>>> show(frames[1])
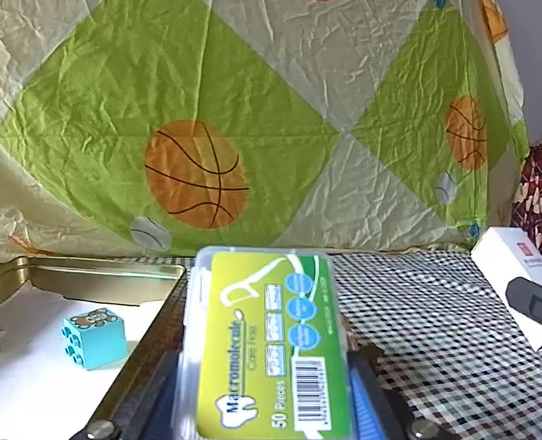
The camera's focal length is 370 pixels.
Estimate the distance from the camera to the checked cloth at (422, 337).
About 32.3 cm

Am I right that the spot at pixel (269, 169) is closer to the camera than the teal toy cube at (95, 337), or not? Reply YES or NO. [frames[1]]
NO

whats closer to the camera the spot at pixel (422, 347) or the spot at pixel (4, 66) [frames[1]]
The spot at pixel (422, 347)

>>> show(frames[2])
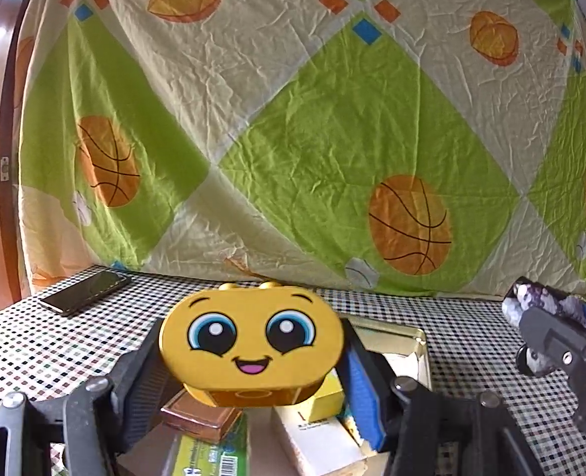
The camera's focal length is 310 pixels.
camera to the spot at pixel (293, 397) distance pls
About 8.9 cm

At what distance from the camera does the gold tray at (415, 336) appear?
About 29.0 cm

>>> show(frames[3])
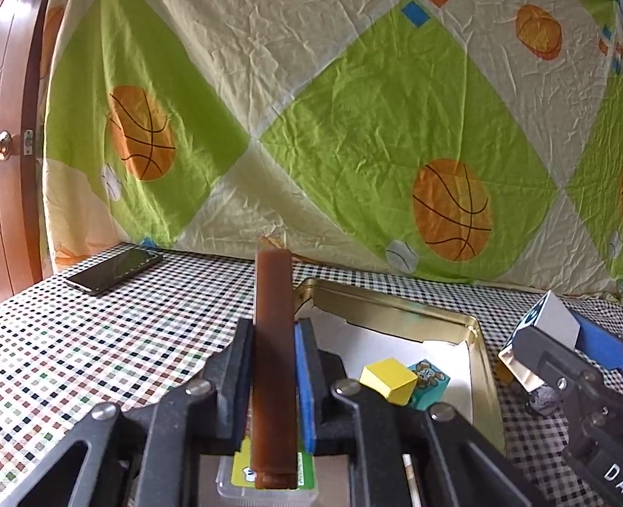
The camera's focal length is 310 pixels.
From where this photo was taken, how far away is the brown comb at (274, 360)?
About 10.7 cm

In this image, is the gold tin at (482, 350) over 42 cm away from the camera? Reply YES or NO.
NO

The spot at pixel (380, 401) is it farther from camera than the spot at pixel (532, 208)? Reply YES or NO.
NO

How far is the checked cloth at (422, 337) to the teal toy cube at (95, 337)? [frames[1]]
About 29.4 cm

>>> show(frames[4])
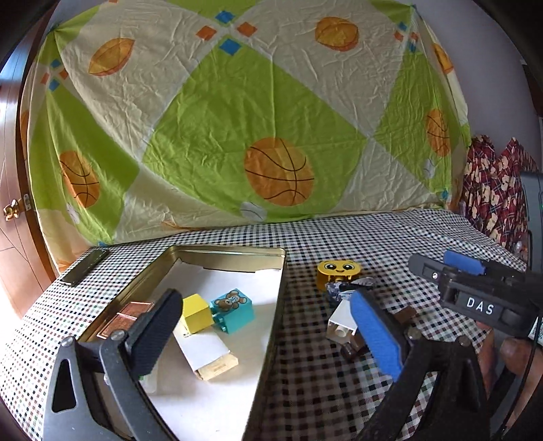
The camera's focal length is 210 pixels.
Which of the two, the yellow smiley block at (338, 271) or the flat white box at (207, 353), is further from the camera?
The yellow smiley block

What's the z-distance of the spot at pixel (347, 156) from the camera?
About 44.1 cm

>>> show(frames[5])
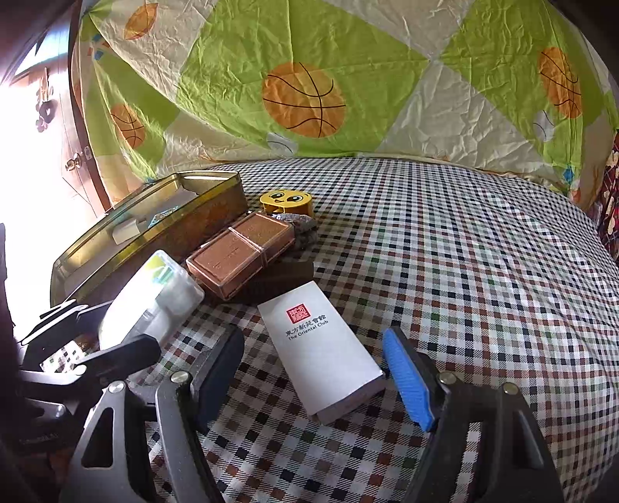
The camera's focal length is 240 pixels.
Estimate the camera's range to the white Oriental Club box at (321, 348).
About 11.3 cm

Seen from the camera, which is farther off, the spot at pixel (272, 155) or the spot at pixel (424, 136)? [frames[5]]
The spot at pixel (272, 155)

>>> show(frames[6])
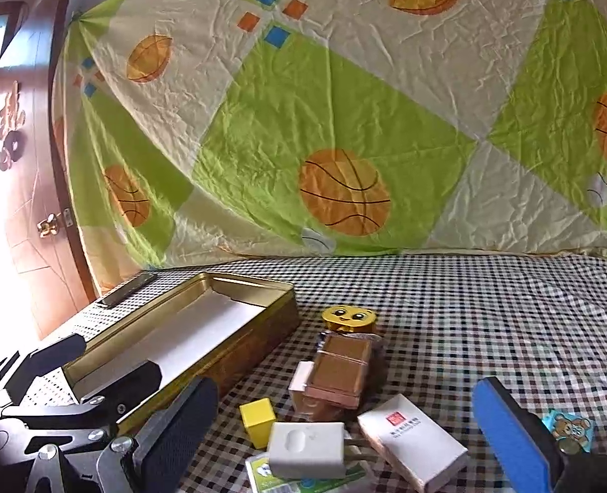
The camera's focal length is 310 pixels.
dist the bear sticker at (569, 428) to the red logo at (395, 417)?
About 13.1 cm

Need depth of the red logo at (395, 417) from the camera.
About 18.7 cm

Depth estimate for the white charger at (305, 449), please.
About 15.6 cm

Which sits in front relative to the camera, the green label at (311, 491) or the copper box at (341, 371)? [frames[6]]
The green label

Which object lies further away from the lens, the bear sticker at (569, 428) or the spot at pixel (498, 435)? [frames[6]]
The bear sticker at (569, 428)

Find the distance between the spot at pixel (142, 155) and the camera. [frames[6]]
About 62.0 cm

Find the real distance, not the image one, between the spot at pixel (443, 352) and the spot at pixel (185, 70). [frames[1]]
About 47.5 cm

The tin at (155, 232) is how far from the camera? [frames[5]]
About 19.7 cm

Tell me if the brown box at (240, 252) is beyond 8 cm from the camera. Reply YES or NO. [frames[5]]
YES

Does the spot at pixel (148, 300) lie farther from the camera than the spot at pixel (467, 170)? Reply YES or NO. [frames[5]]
NO

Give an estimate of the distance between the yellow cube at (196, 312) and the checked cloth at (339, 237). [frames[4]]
About 33.4 cm

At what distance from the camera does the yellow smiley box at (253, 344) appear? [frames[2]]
About 9.3 cm

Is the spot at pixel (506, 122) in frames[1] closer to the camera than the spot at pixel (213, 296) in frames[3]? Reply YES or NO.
NO

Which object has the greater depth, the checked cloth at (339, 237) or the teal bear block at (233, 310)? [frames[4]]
The checked cloth

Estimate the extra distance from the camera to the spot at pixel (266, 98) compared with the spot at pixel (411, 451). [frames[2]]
About 36.8 cm

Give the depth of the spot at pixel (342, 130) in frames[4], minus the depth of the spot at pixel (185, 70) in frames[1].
-6.2 cm

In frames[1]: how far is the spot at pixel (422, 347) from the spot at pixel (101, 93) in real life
About 49.7 cm

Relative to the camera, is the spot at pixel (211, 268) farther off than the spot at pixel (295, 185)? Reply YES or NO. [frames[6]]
YES

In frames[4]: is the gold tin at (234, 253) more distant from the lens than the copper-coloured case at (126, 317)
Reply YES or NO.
YES

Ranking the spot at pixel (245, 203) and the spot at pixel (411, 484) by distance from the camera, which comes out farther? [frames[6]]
The spot at pixel (245, 203)

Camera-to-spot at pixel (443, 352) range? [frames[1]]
About 29.0 cm

